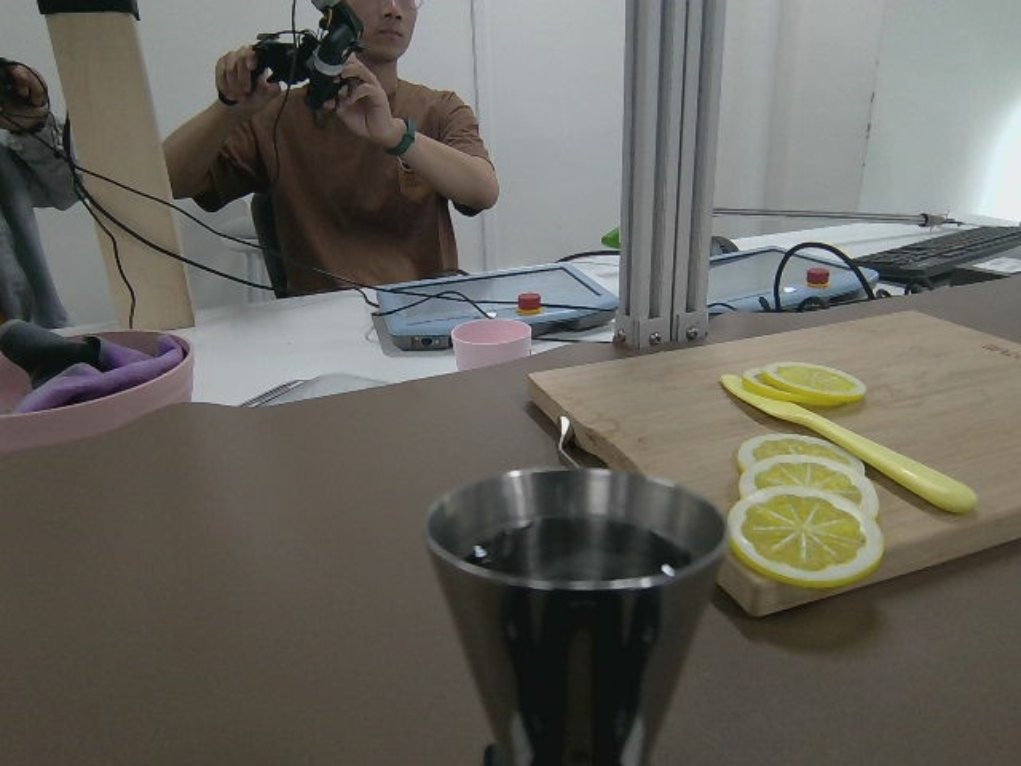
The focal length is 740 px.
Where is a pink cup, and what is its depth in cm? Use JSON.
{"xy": [484, 342], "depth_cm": 72.6}
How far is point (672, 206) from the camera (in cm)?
52.4
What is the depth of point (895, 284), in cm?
108.7
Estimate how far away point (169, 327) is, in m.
1.028
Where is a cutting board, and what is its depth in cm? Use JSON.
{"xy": [654, 414], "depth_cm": 42.1}
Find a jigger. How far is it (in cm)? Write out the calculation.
Location: (547, 645)
Endpoints: (453, 617), (699, 617)
Span in pixels = 699 − 453 = 246 px
Actual span ≈ 4.9 cm
Distance = focal length × actual span ÷ span in pixels = 740 × 4.9 ÷ 246 = 14.7 cm
